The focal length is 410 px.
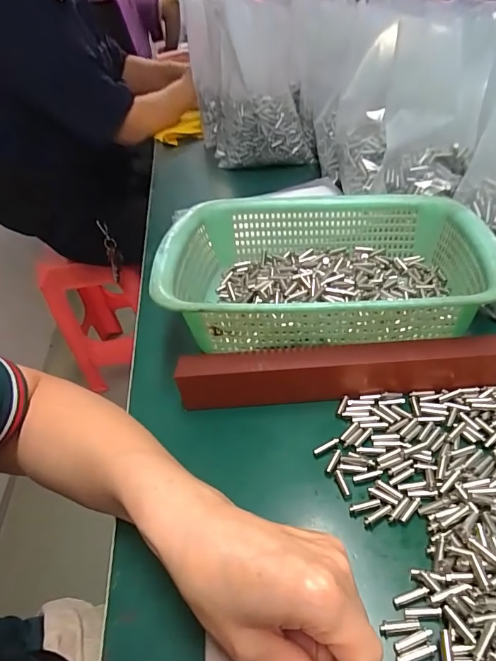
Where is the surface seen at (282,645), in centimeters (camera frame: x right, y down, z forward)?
(1.5, 14.5, 16.0)

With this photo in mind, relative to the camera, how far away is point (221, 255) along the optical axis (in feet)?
1.648

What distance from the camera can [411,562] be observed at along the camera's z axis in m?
0.207

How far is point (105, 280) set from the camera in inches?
53.72

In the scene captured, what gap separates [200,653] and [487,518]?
7.09 inches

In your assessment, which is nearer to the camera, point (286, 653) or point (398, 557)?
point (286, 653)

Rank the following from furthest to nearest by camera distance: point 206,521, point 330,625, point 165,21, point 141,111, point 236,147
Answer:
point 165,21
point 141,111
point 236,147
point 206,521
point 330,625

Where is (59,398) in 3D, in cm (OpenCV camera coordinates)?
(-12.9, 5.6, 31.6)

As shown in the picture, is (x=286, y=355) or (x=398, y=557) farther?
(x=286, y=355)

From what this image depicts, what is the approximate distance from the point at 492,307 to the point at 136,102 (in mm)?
907

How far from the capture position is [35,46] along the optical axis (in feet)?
3.370

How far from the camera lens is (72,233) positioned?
1249 millimetres

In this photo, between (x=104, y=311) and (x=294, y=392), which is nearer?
(x=294, y=392)

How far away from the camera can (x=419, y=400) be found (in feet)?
1.004

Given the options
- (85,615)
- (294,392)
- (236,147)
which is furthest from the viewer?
(236,147)

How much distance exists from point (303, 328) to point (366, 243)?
0.204 m

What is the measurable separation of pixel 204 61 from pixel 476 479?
3.048 feet

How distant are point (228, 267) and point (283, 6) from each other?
642 millimetres

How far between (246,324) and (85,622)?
0.342 m

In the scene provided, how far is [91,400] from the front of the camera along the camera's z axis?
317mm

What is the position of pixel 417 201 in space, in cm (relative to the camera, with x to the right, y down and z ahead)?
(19.5, -13.5, 46.6)

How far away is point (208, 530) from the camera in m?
0.183

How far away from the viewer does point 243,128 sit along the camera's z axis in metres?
0.809
